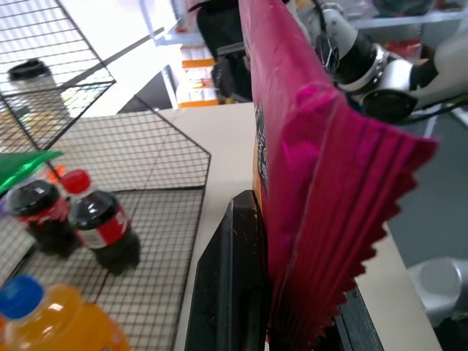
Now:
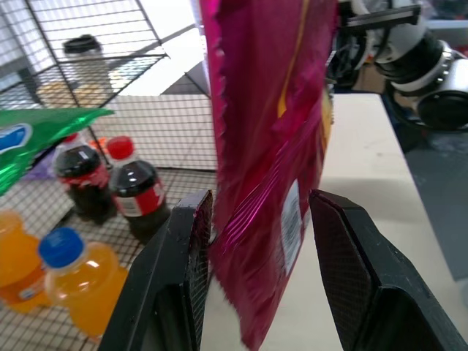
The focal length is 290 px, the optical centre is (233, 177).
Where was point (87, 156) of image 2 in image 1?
[43, 191]
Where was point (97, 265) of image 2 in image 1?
[61, 307]
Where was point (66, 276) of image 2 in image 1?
[28, 324]
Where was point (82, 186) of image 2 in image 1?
[41, 223]
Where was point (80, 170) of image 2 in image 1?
[37, 206]
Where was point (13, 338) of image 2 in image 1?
out of view
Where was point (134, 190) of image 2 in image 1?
[95, 221]
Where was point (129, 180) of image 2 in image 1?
[89, 212]
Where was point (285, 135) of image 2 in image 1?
moved
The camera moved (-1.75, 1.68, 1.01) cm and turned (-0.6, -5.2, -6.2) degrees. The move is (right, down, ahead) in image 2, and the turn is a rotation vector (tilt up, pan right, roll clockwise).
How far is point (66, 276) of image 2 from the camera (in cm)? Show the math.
Same point in image 1: (28, 324)
Lens distortion: small
With the camera's turn undone = (28, 324) rotated by (0.6, 5.2, 6.2) degrees = (53, 292)
Disparity in y = 292 − 276 = 16 px
Pixels from centre = 292 − 177 = 115 px
Depth = (focal length × move down − pixels from centre × move ahead) ÷ disparity = (290 × 1.68 − 115 × 1.01) ÷ 16 = (487.2 − 116.15) ÷ 16 = 371.05 ÷ 16 = 23.2 cm
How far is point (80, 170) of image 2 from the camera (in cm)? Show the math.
Same point in image 1: (37, 206)
Lens distortion: small
With the camera's turn undone = (37, 206) rotated by (0.6, 5.2, 6.2) degrees = (72, 183)
Disparity in y = 183 − 170 = 13 px
Pixels from centre = 183 − 177 = 6 px
Depth = (focal length × move down − pixels from centre × move ahead) ÷ disparity = (290 × 1.68 − 6 × 1.01) ÷ 13 = (487.2 − 6.06) ÷ 13 = 481.14 ÷ 13 = 37.0 cm
